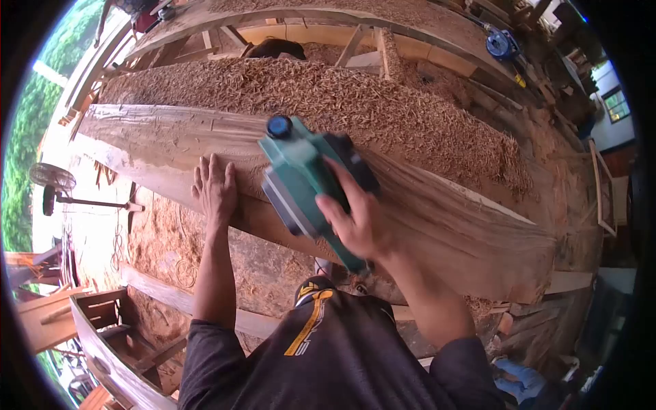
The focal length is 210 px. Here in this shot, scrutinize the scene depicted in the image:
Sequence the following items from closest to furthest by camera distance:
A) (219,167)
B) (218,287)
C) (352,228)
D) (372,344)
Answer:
(352,228)
(372,344)
(218,287)
(219,167)

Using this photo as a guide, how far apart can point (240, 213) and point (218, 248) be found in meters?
0.102

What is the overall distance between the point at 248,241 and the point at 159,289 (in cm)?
93.0

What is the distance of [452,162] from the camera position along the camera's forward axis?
1.590ft

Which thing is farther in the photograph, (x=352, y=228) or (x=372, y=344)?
(x=372, y=344)

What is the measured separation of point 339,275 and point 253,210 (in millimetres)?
1098

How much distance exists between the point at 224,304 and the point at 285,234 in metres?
0.192

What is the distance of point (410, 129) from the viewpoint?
49.6 cm

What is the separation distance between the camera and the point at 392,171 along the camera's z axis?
0.434 metres

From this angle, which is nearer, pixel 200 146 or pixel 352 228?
pixel 352 228

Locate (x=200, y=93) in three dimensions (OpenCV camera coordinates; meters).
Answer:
(-0.402, -0.373, 0.520)

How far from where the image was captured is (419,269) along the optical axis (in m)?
0.259

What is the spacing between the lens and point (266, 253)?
1.373 metres

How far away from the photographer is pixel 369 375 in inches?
8.61

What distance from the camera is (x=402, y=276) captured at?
0.264m

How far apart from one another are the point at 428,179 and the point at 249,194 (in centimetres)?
40.1

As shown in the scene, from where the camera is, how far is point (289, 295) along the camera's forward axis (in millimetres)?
1352

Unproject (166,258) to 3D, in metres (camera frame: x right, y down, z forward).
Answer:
(-1.356, 0.431, 1.402)

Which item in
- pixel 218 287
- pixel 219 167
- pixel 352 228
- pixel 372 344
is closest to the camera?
pixel 352 228

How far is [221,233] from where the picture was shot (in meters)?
0.374

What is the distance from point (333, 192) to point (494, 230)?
47.3 centimetres

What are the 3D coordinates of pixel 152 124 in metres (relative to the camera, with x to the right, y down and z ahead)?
(-0.549, -0.269, 0.464)
